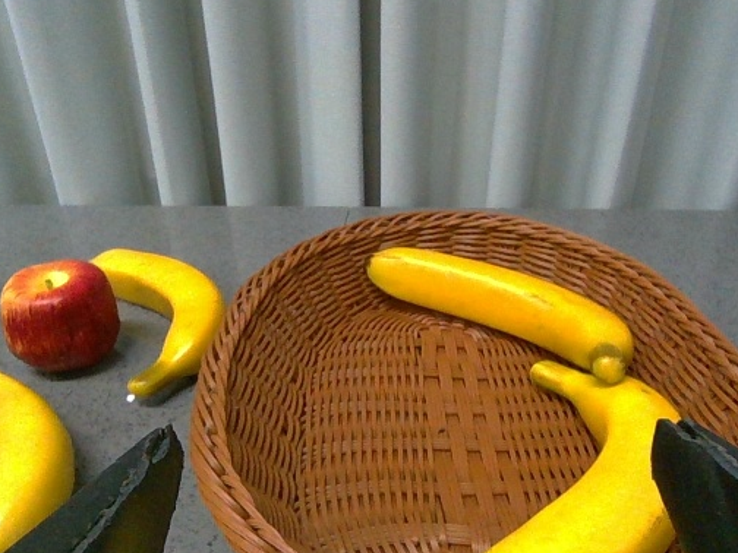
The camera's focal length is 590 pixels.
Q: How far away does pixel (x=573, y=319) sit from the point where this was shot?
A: Approx. 0.341 m
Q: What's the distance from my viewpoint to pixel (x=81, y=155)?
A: Approx. 0.649 m
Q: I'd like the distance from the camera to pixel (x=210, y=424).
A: Approx. 0.237 m
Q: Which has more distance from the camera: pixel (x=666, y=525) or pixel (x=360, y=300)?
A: Pixel (x=360, y=300)
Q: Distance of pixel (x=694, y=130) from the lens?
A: Approx. 0.629 m
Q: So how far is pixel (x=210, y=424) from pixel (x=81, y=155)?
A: Approx. 0.524 m
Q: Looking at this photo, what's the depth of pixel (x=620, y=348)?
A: Approx. 0.319 m
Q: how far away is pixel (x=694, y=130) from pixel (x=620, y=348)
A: Approx. 0.420 m
